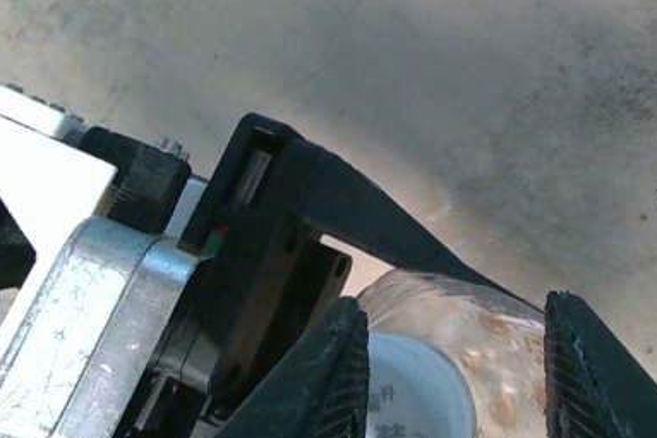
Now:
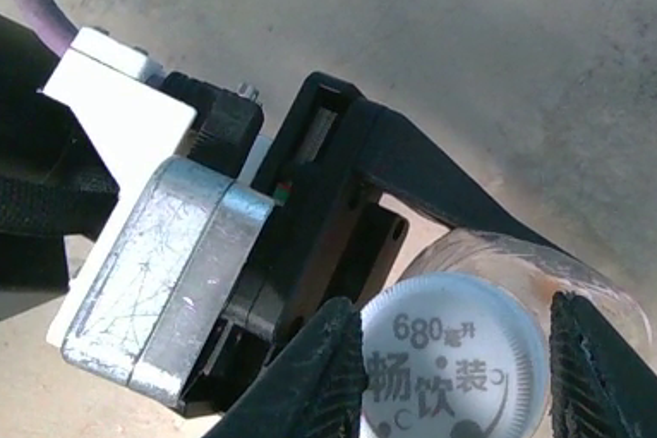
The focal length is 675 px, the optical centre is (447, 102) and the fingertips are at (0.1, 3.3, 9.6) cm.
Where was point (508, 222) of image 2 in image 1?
[448, 260]
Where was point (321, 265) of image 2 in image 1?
[257, 311]
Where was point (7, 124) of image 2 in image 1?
out of view
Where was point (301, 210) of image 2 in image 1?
[234, 257]
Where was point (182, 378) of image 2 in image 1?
out of view
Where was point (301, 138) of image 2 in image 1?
[236, 180]
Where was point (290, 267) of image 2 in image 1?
[224, 315]
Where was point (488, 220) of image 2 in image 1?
[427, 259]
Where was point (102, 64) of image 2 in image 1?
[15, 123]
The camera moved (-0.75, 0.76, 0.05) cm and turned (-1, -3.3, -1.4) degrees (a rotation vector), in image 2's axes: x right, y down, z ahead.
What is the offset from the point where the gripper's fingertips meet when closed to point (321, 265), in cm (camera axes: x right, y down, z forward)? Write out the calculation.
Same point in image 1: (257, 311)
Lens distortion: small
Corrected for the turn = (257, 311) rotated by (1, 3.3, 1.4) degrees = (294, 291)
Shift in x = 294 − 321 = -27 px
Pixels from centre = 294 − 447 = -153 px
Depth = (focal length × move right − pixels from centre × move ahead) ÷ shift = (675 × (-0.75) − (-153) × 0.05) ÷ (-27) = (-506.25 − (-7.65)) ÷ (-27) = -498.6 ÷ (-27) = 18.5 cm
Right of the camera = (x − centre x) × depth ÷ focal length = (321 − 447) × 18.5 ÷ 675 = -3.5 cm
Down from the camera = (y − centre y) × depth ÷ focal length = (265 − 102) × 18.5 ÷ 675 = 4.5 cm
From the fingertips = (right, down, depth) − fingertips = (-3.5, 4.5, 18.5) − (0.1, 3.3, 9.6) = (-3.6, 1.2, 8.9) cm
Is that point where the fingertips would close? no
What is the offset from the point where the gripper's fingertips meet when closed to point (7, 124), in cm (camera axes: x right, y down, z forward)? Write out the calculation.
Same point in image 1: out of view, so can't triangulate
Estimated depth ≈ 17.6 cm
Right of the camera = (x − centre x) × depth ÷ focal length = (7 − 447) × 17.6 ÷ 675 = -11.5 cm
Down from the camera = (y − centre y) × depth ÷ focal length = (124 − 102) × 17.6 ÷ 675 = 0.6 cm
From the fingertips = (right, down, depth) − fingertips = (-11.5, 0.6, 17.6) − (0.1, 3.3, 9.6) = (-11.6, -2.7, 8.0) cm
Is that point where the fingertips would close? no
